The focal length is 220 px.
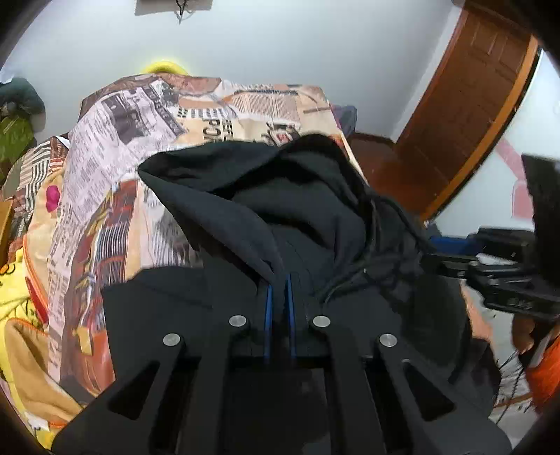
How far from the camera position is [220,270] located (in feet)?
0.46

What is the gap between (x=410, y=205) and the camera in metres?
1.44

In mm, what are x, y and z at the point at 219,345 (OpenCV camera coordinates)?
(-22, 42, 65)

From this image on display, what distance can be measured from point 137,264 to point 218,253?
0.623ft

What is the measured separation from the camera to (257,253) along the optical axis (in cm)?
12.9

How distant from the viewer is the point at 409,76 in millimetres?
1300

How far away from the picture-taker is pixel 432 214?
1.08 m

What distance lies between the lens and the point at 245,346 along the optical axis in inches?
2.72

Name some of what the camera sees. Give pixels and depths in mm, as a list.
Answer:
- bed [116,147]: 299 mm

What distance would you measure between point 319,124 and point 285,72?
86.4 centimetres

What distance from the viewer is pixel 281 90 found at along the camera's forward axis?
556mm

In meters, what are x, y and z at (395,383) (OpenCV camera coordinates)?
(0.033, 0.045, 0.043)

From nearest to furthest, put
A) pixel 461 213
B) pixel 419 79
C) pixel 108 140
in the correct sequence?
pixel 108 140, pixel 461 213, pixel 419 79

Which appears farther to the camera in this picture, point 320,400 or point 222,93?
point 222,93

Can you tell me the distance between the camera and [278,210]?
16.7cm

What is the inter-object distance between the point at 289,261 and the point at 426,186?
207.7 centimetres

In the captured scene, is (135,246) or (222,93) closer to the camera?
(135,246)
